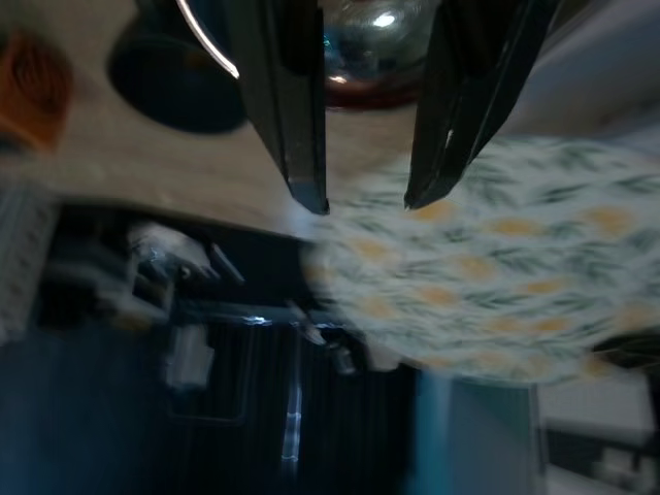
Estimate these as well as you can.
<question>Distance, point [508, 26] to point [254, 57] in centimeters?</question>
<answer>3.9 centimetres</answer>
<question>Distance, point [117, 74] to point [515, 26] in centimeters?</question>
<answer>28.3 centimetres</answer>
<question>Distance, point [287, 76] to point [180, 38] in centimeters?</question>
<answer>20.0 centimetres</answer>
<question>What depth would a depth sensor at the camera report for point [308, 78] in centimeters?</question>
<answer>6.7 centimetres</answer>
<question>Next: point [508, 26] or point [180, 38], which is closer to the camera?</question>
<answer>point [508, 26]</answer>
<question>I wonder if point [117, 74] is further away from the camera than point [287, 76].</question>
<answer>yes</answer>
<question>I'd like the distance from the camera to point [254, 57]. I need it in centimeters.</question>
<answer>6.4 centimetres</answer>
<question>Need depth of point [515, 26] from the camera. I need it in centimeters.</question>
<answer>6.0 centimetres</answer>
